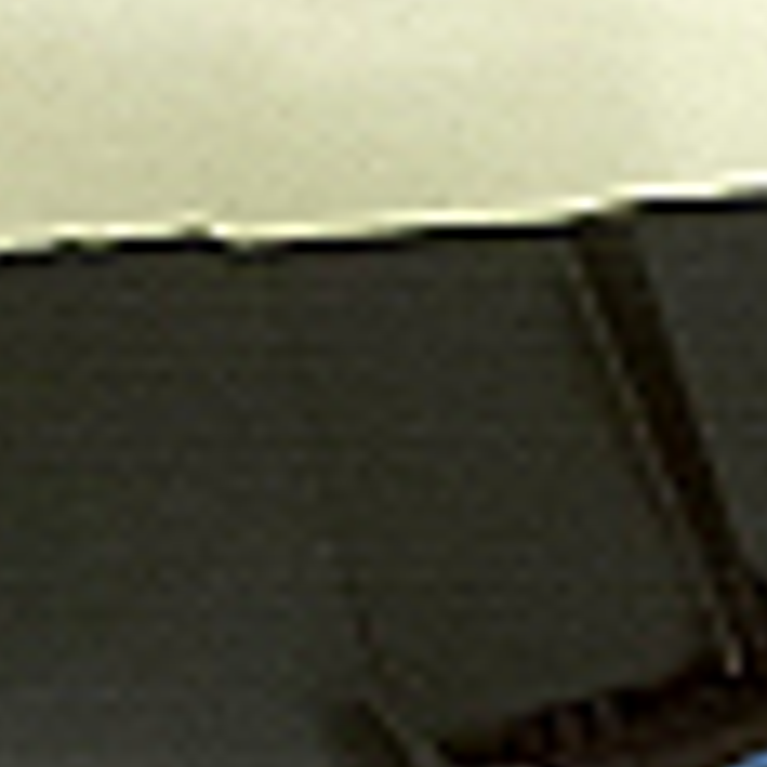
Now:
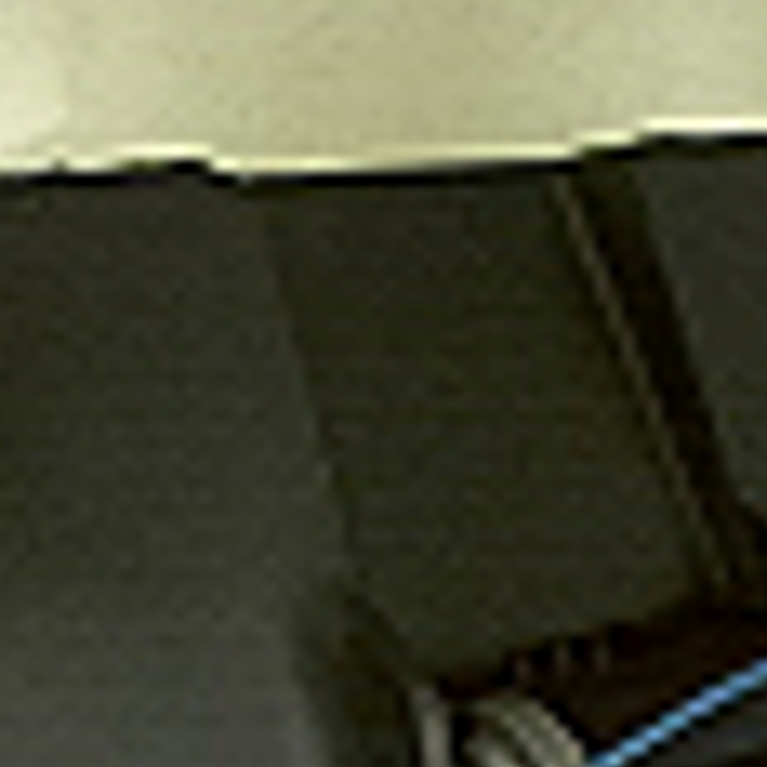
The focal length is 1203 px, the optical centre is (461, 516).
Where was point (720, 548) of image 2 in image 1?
[726, 609]
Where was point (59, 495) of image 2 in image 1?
[66, 571]
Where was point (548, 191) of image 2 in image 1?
[550, 252]
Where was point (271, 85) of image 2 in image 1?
[272, 143]
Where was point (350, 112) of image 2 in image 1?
[351, 168]
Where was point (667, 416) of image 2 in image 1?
[671, 476]
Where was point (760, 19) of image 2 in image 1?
[756, 69]
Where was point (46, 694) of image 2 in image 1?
out of view
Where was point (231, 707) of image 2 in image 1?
out of view
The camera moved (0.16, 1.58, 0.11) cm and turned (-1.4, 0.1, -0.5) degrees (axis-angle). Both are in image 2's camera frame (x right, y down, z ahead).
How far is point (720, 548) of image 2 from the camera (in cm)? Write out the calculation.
Same point in image 1: (726, 609)
Lens distortion: small
Without the rotation = (726, 609) rotated by (1.4, -0.1, 0.5) degrees = (723, 582)
Parallax in y = 582 - 548 = 34 px
Pixels from centre = 582 - 516 = 66 px
Depth = (focal length * move down - pixels from centre * move ahead) / parallax = (1203 * 1.58 - 66 * 0.11) / 34 = (1900.74 - 7.26) / 34 = 1893.48 / 34 = 55.7 cm
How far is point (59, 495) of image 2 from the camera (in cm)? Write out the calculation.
Same point in image 1: (66, 571)
Lens distortion: small
Without the rotation = (66, 571) rotated by (1.4, -0.1, 0.5) degrees = (64, 538)
Parallax in y = 538 - 495 = 43 px
Pixels from centre = 538 - 516 = 22 px
Depth = (focal length * move down - pixels from centre * move ahead) / parallax = (1203 * 1.58 - 22 * 0.11) / 43 = (1900.74 - 2.42) / 43 = 1898.32 / 43 = 44.1 cm
